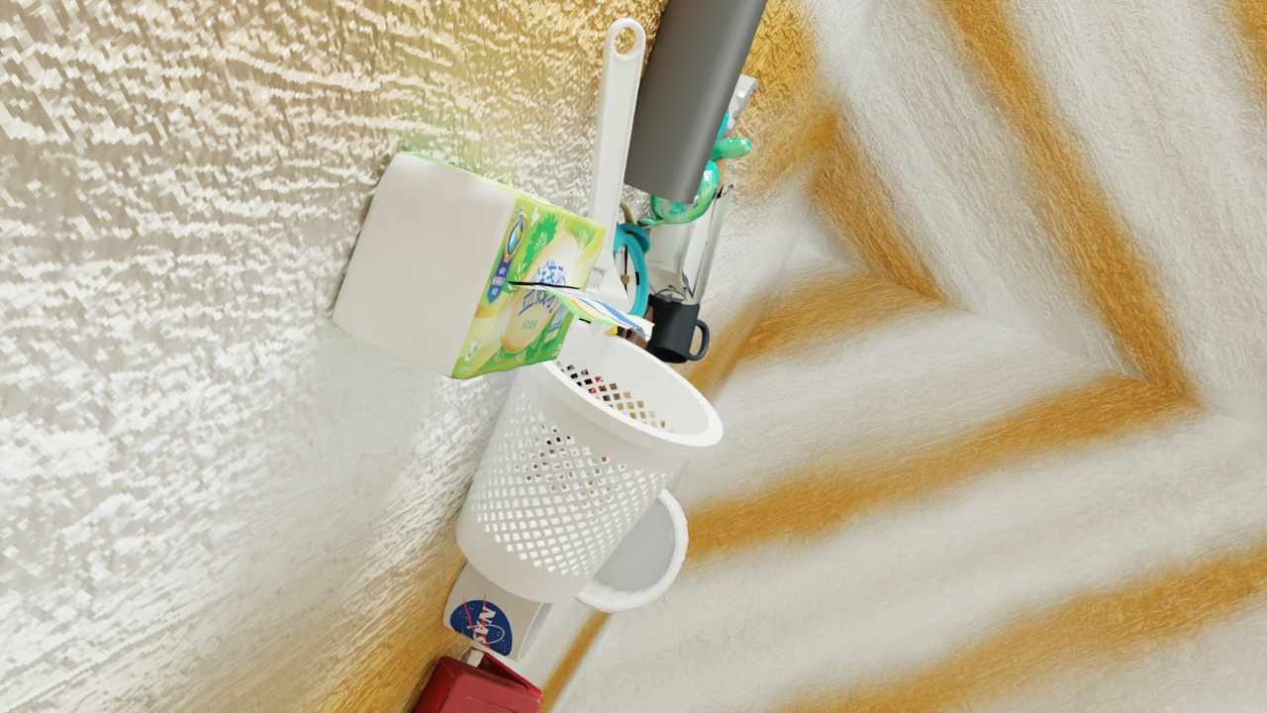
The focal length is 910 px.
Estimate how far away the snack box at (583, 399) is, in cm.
105.6
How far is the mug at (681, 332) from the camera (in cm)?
120.6
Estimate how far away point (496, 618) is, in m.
0.906
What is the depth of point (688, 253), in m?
1.056
